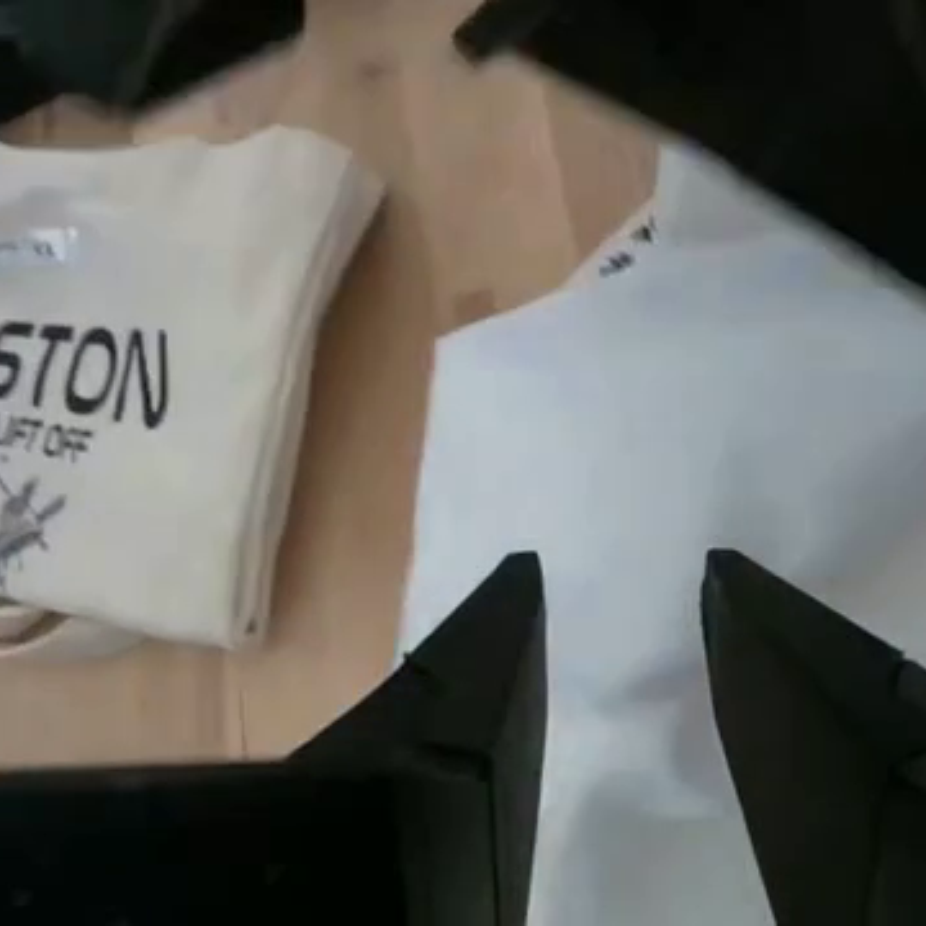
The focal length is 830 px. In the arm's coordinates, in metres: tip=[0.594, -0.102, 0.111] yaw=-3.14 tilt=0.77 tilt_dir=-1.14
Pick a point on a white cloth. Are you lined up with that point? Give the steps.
White cloth: at (24, 399)
Spot straight below the gripper: (763, 667)
Offset right in the image ≈ -0.249 m
Offset up in the image ≈ 0.096 m
Image right, in the arm's axes = (cos(yaw), sin(yaw)) = (cos(-3.14), sin(-3.14)) = (-1.000, -0.002)
Image up, in the arm's axes = (-sin(yaw), cos(yaw)) = (0.002, -1.000)
Move = offset right × image right + offset up × image up = -0.249 × (-1.000, -0.002) + 0.096 × (0.002, -1.000) = (0.249, -0.096) m
Target = tip + move = (0.594, -0.102) + (0.249, -0.096) = (0.843, -0.198) m
Length of the move = √(0.249² + (-0.096)²) = 0.267 m
Lined up (within 0.02 m)? 0.267 ≥ 0.02, so no
